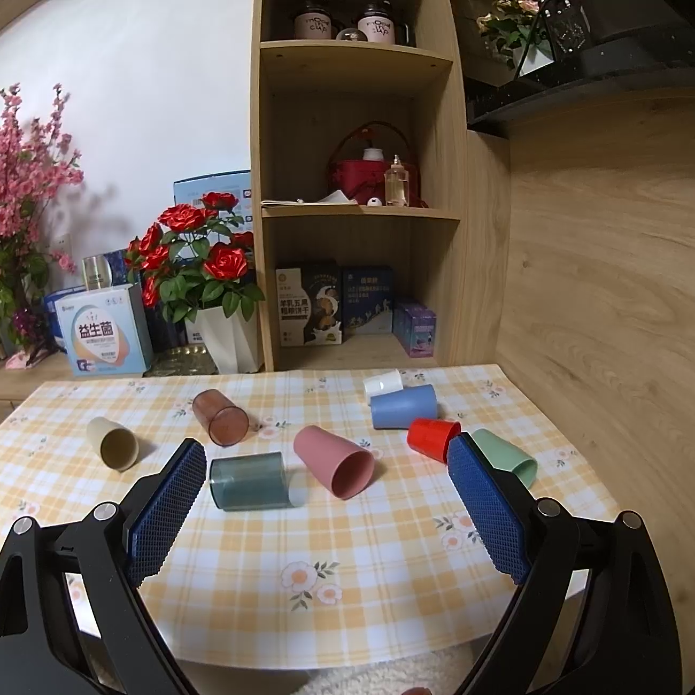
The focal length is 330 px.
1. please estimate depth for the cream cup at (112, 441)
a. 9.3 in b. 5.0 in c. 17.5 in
c
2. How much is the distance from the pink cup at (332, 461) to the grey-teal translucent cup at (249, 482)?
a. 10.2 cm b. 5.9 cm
a
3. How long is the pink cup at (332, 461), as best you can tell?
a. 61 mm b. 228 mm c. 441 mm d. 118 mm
d
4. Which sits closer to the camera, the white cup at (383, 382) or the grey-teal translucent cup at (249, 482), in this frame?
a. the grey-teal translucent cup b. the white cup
a
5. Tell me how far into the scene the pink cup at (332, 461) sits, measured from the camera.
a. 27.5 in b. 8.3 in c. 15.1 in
c
